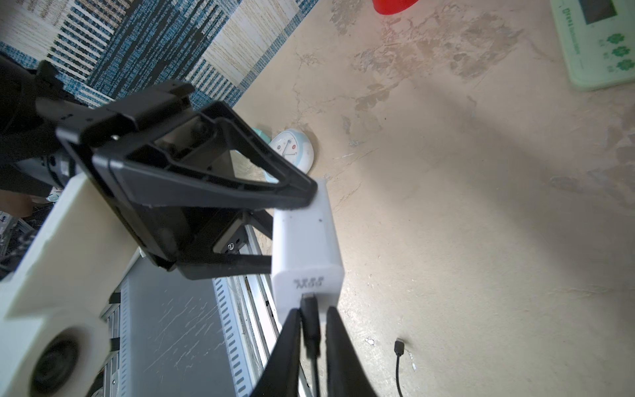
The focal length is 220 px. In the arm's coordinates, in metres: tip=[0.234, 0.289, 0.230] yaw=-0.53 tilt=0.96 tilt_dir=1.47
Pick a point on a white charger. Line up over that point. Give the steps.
White charger: at (306, 247)
Going straight down, the gripper lands at: (315, 323)
Offset right in the picture ≈ 0.003 m
Offset up in the picture ≈ 0.028 m
Picture right, in the arm's axes = (cos(yaw), sin(yaw)) = (cos(-0.53), sin(-0.53)) = (0.863, -0.506)
Picture up, in the arm's axes = (-sin(yaw), cos(yaw)) = (0.506, 0.863)
Move = offset right × picture right + offset up × picture up = 0.003 × (0.863, -0.506) + 0.028 × (0.506, 0.863) = (0.017, 0.023) m
New position = tip + move = (0.234, 0.289) + (0.017, 0.023) = (0.251, 0.312) m
Distance to move = √(0.017² + 0.023²) = 0.029 m
Lined up already (within 0.02 m)? 0.029 ≥ 0.02, so no
